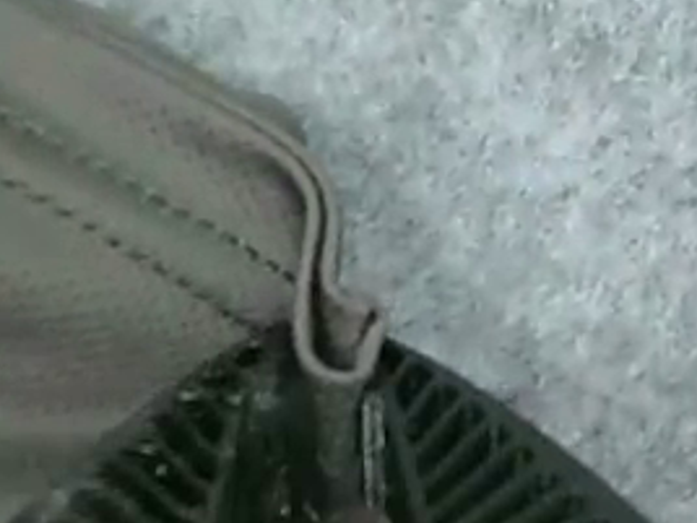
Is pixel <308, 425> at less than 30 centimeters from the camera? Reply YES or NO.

YES

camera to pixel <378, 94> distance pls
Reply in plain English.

Looks like 13.8 centimeters.

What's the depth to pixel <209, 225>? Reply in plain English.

Around 12.8 centimeters.

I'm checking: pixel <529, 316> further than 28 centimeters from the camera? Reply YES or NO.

NO

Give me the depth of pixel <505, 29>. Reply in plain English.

Somewhere near 14.1 centimeters.

